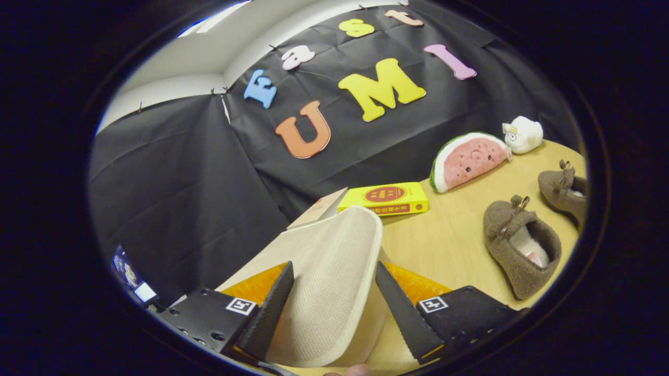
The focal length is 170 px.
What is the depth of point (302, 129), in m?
0.881
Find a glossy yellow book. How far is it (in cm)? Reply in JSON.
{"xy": [389, 199], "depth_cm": 47.1}
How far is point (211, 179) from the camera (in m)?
0.784
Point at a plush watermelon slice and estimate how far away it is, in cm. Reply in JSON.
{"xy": [474, 152], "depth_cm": 37.4}
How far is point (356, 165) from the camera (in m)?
0.849
